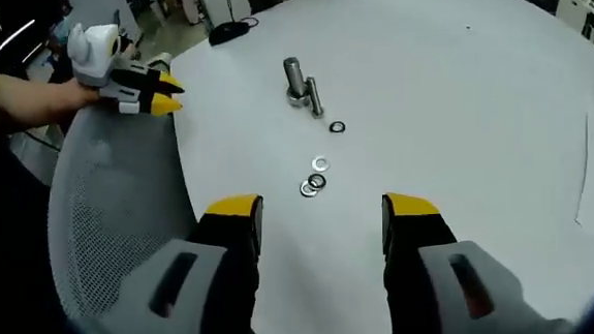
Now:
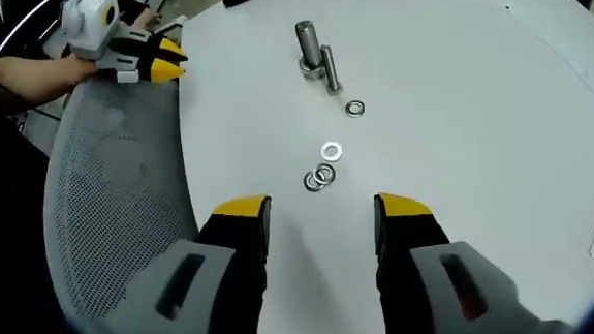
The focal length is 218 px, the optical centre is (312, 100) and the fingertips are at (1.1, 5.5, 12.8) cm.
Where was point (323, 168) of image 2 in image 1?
[315, 177]
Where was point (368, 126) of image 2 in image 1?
[352, 142]
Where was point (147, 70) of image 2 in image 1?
[147, 103]
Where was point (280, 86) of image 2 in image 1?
[270, 114]
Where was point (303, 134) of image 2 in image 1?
[294, 152]
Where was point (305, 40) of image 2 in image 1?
[291, 74]
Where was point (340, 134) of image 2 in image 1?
[326, 150]
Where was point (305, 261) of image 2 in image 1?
[300, 263]
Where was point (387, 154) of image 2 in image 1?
[369, 162]
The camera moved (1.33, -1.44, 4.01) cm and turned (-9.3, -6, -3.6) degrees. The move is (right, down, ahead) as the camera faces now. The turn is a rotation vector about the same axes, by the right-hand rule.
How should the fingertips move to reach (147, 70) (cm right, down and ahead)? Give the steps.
Match in image 1: (147, 103)
Lens distortion: too large to triangulate
Depth ≈ 22.2 cm
Right of the camera ≈ -21.5 cm
Down from the camera ≈ -3.9 cm
From the fingertips = (right, down, depth) − fingertips = (-21.5, -3.9, 22.2) − (1.1, 5.5, 12.8) = (-22.6, -9.4, 9.4) cm
Between the fingers? no
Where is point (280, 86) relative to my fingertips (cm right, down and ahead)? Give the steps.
Match in image 1: (270, 114)
Lens distortion: too large to triangulate
Depth ≈ 26.1 cm
Right of the camera = (x − centre x) × depth / focal length = (280 − 312) × 26.1 / 218 = -3.8 cm
Down from the camera = (y − centre y) × depth / focal length = (86 − 100) × 26.1 / 218 = -1.7 cm
From the fingertips = (right, down, depth) − fingertips = (-3.8, -1.7, 26.1) − (1.1, 5.5, 12.8) = (-4.9, -7.2, 13.3) cm
Between the fingers? no
